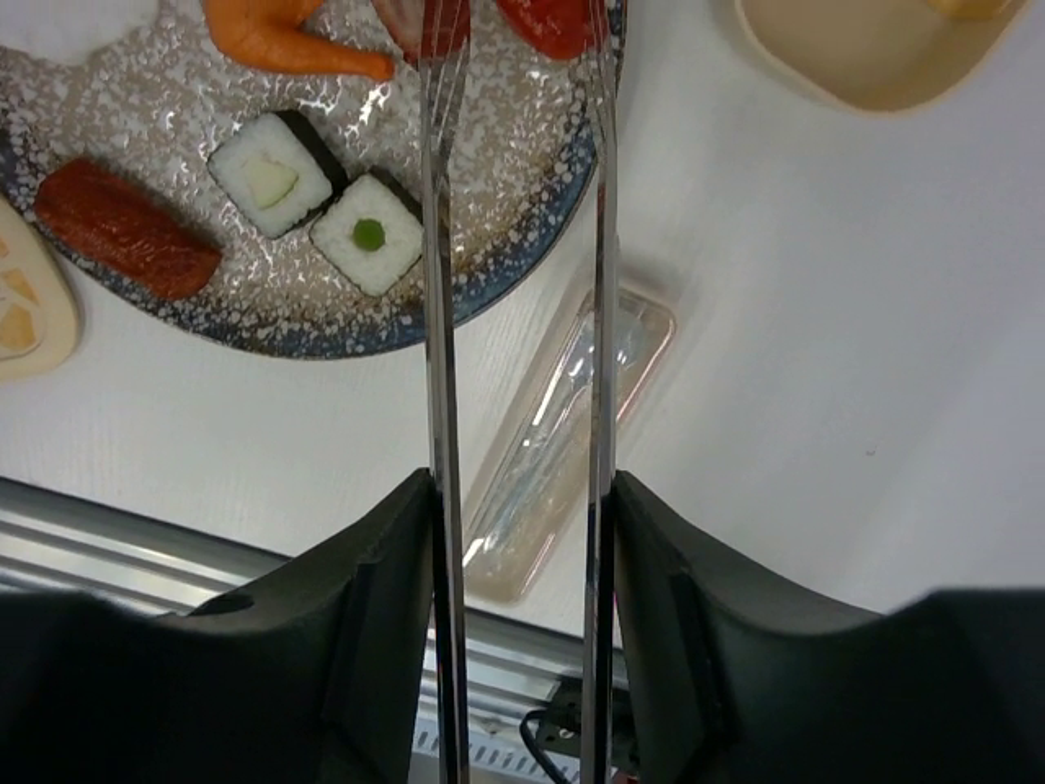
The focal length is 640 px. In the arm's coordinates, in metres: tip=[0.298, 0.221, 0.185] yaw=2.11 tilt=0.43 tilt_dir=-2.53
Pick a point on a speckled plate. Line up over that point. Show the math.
Speckled plate: at (157, 98)
Where the gripper would land: (538, 282)
Offset right in the image: about -0.159 m
Offset up in the image: about 0.082 m
Image right, in the arm's axes = (cos(yaw), sin(yaw)) = (cos(2.11), sin(2.11)) = (-0.513, 0.858)
Image up, in the arm's axes = (-sin(yaw), cos(yaw)) = (-0.858, -0.513)
Move = offset right * image right + offset up * image up = -0.159 * (-0.513, 0.858) + 0.082 * (-0.858, -0.513) = (0.011, -0.178) m
New position = tip + move = (0.298, 0.221) + (0.011, -0.178) = (0.309, 0.043) m
Length of the move = sqrt(0.011^2 + (-0.178)^2) = 0.178 m
Lined up to begin with (within 0.02 m)? 0.178 >= 0.02, so no
